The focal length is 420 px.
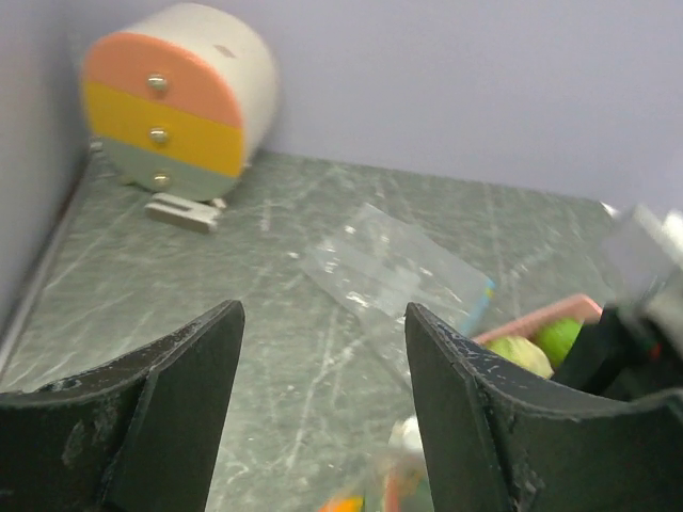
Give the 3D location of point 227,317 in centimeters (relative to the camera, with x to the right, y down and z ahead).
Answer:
(-3.4, 1.8, 12.8)

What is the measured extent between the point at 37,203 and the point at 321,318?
41.6cm

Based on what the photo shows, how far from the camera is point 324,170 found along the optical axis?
0.830 meters

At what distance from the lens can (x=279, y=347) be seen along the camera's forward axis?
54.8 cm

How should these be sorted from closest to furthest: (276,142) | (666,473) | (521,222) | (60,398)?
(666,473) → (60,398) → (276,142) → (521,222)

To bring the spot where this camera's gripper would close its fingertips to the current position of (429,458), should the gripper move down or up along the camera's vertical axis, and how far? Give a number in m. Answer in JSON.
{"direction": "down", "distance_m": 0.034}

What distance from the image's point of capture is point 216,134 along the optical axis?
561 mm

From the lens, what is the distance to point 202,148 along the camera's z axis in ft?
1.900

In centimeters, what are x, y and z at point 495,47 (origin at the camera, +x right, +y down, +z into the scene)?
(26.8, -36.5, 71.4)

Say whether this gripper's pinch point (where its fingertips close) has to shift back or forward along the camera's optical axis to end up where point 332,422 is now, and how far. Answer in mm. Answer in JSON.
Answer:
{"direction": "forward", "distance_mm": 349}

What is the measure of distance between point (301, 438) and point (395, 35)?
0.626m

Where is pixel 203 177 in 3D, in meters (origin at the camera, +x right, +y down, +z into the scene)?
(-0.203, -0.120, 0.616)

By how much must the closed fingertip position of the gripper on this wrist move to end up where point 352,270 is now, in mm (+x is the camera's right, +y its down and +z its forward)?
(18, 0, 521)

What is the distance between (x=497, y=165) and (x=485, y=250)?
24.0cm

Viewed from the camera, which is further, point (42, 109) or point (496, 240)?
point (496, 240)

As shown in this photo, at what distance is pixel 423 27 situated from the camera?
678 mm

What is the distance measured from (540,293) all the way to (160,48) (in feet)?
2.301

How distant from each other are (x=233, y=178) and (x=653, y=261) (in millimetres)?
542

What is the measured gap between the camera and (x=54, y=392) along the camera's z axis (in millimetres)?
67

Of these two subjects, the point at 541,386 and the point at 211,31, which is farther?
the point at 211,31

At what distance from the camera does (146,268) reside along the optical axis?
57.8 cm

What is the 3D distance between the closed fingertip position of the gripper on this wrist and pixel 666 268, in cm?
12.2

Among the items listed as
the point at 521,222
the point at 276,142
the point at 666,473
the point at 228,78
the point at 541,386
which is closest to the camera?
the point at 666,473

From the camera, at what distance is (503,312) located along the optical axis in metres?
0.692

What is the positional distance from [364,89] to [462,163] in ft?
0.943

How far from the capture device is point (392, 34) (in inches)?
26.87

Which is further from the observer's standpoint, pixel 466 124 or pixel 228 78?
pixel 466 124
